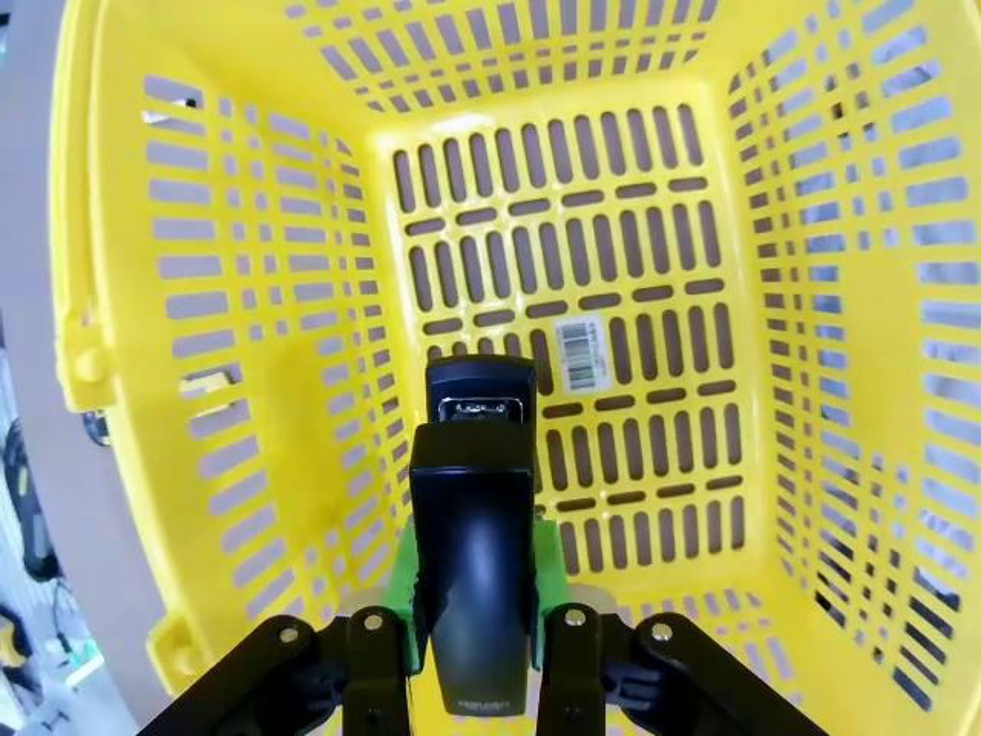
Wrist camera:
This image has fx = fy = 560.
Report the longest visible dimension of the sticker at pixel (580, 336). Tell me briefly. -> About 35 millimeters.
Determine whether the sticker at pixel (580, 336) is wider than 50 millimeters. -> No
distance from camera to the sticker at pixel (580, 336)? Tell me briefly. -> Depth: 253 millimeters.
